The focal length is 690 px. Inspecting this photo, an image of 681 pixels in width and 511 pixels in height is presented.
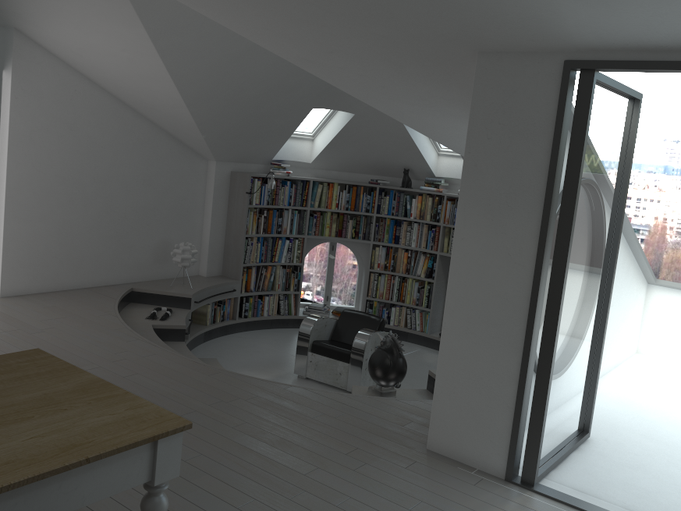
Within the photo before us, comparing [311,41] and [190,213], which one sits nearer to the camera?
[311,41]

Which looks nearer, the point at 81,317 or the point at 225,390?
the point at 225,390

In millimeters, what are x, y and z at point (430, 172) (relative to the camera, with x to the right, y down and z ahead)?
(1192, -1112, 9193)

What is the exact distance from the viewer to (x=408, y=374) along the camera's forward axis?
8.08m

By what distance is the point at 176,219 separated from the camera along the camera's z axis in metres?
8.38

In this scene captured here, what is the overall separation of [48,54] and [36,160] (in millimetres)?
1054

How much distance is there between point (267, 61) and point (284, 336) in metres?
3.81

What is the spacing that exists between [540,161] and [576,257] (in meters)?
20.7

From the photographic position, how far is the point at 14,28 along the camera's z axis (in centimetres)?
635

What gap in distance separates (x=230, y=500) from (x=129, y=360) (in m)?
2.19

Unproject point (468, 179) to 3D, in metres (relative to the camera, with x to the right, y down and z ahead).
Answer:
(0.76, -0.46, 4.12)

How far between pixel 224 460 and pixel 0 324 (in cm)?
307

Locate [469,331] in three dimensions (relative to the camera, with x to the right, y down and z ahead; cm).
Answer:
(77, 46, 419)

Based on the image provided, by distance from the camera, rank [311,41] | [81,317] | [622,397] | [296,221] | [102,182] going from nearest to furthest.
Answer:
[311,41]
[622,397]
[81,317]
[102,182]
[296,221]

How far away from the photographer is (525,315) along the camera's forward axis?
3.98m

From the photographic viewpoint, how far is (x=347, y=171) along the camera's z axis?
958 cm

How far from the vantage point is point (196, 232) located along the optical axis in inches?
341

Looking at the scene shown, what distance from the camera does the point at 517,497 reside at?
12.9 feet

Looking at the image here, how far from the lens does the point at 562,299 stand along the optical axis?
3882 millimetres

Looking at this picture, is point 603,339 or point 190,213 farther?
point 190,213

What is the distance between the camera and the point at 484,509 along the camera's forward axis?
375 centimetres

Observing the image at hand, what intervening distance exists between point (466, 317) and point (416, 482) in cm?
99

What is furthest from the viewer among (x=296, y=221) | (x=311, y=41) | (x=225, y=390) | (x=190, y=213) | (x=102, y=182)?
(x=296, y=221)
